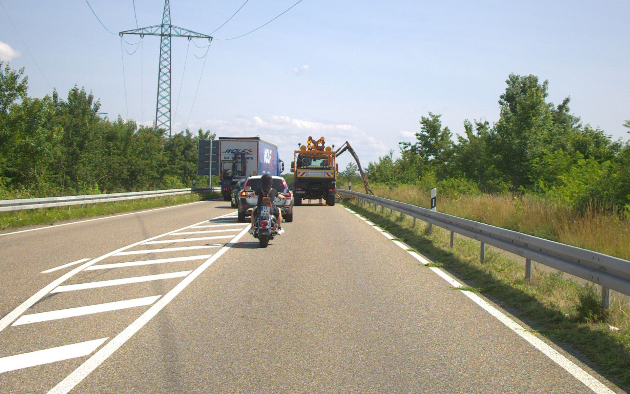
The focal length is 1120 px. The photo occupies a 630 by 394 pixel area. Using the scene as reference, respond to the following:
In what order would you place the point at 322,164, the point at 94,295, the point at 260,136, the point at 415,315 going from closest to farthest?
the point at 415,315
the point at 94,295
the point at 322,164
the point at 260,136

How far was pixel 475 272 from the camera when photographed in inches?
684

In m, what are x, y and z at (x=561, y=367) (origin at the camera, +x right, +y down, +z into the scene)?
(1.99, 1.39, 9.01)

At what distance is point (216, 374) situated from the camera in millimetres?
8575

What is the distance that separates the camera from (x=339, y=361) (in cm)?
918

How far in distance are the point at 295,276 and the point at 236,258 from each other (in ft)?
11.7

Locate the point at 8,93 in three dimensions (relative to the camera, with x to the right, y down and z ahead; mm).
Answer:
(-12801, -4139, 47272)

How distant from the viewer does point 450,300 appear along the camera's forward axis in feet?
45.3

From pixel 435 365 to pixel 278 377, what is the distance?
1335mm

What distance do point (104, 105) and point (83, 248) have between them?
5305 centimetres

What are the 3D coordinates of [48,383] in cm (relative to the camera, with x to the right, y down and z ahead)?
(-192, 138, 817)

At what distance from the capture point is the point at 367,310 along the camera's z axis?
12.7 m

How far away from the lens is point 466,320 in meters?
11.9

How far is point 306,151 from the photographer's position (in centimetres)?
6279

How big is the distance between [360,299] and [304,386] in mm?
5650

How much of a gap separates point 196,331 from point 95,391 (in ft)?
9.89

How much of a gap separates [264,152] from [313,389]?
62.9 m

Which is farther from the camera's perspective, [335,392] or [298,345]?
[298,345]

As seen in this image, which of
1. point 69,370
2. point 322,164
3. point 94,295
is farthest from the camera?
point 322,164

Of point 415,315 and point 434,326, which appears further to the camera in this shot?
point 415,315

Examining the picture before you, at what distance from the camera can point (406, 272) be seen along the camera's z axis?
1786cm

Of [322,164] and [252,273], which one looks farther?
[322,164]

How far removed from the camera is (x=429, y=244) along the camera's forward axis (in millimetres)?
24328
